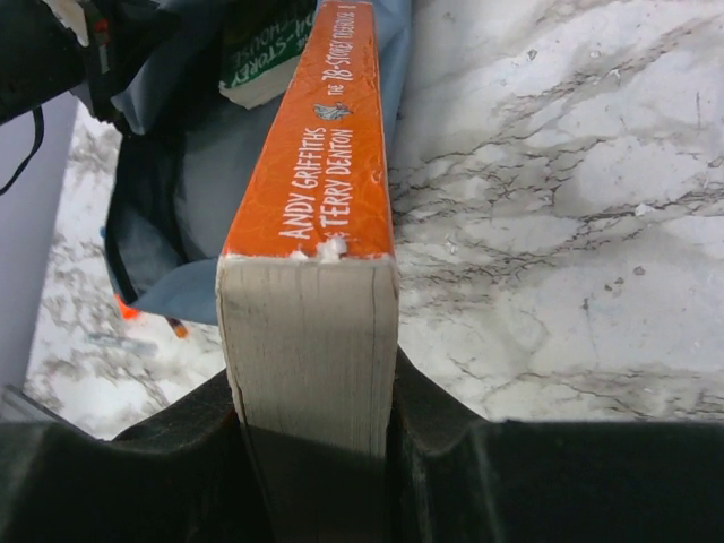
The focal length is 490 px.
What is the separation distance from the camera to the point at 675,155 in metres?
0.291

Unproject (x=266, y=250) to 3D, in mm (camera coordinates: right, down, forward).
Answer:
(-13, -3, 65)

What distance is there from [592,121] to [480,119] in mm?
76

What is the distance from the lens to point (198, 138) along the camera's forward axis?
0.511 m

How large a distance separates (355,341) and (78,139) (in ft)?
2.496

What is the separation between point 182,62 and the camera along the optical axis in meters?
0.432

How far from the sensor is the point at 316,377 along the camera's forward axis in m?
0.072

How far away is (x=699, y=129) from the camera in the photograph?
0.287 metres

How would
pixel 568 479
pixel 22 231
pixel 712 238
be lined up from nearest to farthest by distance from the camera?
pixel 568 479, pixel 712 238, pixel 22 231

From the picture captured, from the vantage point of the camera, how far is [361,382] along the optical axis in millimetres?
73

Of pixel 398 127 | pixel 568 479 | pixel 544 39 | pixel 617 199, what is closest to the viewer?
pixel 568 479

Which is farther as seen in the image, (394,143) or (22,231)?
(22,231)

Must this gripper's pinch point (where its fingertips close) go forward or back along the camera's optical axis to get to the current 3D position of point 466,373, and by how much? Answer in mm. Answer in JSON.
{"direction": "forward", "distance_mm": 194}

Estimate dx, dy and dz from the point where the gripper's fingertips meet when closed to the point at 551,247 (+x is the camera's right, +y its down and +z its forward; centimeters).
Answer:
(13.3, -3.6, 17.4)

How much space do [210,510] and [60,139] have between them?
837 millimetres

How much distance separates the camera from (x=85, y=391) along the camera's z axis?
59.8cm

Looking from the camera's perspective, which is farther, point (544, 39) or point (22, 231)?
point (22, 231)

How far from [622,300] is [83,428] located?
60.9 cm

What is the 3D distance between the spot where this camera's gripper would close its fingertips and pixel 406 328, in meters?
0.229

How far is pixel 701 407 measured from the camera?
0.886 ft

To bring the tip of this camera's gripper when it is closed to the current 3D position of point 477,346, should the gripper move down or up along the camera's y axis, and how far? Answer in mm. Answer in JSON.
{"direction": "down", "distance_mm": 32}

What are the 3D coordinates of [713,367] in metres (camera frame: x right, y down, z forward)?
(0.191, 0.052, 0.269)

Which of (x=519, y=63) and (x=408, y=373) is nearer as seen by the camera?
(x=408, y=373)

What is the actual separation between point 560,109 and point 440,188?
9.6 centimetres

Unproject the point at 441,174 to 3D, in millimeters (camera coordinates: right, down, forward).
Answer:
(60, -73, 372)

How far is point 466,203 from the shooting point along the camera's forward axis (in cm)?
35.8
